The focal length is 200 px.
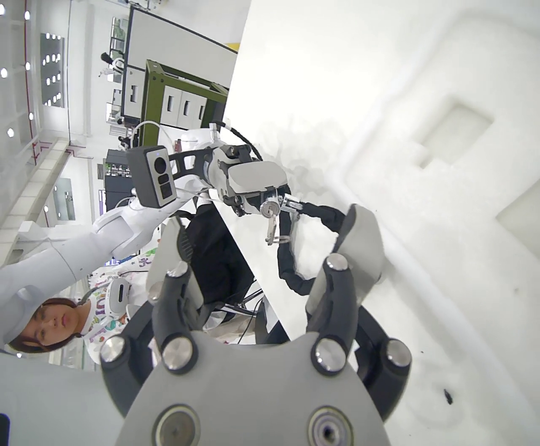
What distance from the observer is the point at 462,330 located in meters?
0.14

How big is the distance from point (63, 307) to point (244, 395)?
0.97m

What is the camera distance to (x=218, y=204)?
63.1 centimetres

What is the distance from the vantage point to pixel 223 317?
83.8 cm

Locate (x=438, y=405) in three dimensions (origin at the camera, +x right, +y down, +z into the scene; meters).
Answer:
(0.182, 0.197, 0.179)

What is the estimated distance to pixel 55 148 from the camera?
4925 mm

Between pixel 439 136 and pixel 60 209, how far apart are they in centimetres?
740.5

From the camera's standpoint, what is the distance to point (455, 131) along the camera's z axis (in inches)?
5.98

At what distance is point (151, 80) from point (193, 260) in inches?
24.65

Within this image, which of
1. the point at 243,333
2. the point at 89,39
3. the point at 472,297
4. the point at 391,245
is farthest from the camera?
the point at 89,39

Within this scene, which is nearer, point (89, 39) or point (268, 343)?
point (268, 343)

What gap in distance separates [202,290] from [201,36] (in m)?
1.82

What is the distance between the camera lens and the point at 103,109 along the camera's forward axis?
4.95 meters

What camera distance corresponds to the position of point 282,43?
356mm

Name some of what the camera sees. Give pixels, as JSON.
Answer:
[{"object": "silver key", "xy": [271, 227]}]

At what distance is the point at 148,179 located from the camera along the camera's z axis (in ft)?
0.69

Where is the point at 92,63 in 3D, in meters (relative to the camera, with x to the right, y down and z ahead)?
(-4.054, -3.576, 4.342)

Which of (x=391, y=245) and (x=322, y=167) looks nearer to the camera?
(x=391, y=245)
